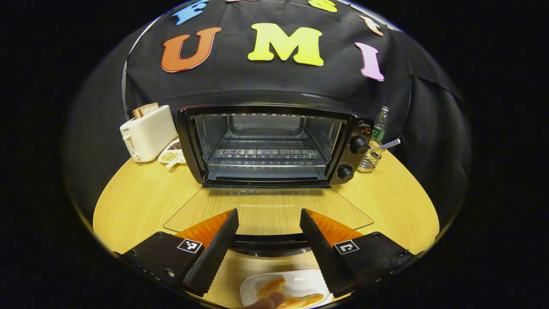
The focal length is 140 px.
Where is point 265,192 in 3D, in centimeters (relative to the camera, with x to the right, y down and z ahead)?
(-1.4, 7.9, 26.6)

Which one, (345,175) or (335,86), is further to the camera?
(335,86)

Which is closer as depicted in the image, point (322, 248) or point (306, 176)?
point (322, 248)

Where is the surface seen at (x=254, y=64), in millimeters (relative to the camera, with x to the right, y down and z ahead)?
(-73, -430, 433)

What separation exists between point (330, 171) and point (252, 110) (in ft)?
0.609

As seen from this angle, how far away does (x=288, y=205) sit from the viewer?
0.782 ft

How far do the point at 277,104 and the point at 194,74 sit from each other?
1.747 ft

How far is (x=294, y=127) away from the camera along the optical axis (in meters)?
0.434

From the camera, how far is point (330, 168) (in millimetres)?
238

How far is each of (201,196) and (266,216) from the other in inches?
5.41

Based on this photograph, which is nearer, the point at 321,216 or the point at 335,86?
the point at 321,216

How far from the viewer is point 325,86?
49.9 cm

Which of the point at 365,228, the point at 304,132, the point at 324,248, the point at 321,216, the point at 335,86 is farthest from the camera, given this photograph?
the point at 335,86

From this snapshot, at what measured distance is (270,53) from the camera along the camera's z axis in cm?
41.4

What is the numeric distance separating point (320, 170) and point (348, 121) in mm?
127

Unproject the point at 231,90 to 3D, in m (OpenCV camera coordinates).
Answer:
(-0.167, -0.307, 0.480)

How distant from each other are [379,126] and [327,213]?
1.372 ft

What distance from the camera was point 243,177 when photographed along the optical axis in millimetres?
251

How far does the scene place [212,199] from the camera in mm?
238

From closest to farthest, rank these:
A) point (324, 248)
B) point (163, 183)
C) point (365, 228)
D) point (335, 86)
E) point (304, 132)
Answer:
point (324, 248)
point (365, 228)
point (163, 183)
point (304, 132)
point (335, 86)

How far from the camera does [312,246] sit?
94 millimetres

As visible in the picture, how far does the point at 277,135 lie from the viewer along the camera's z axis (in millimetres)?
400

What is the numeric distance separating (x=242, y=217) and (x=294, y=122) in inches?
13.70
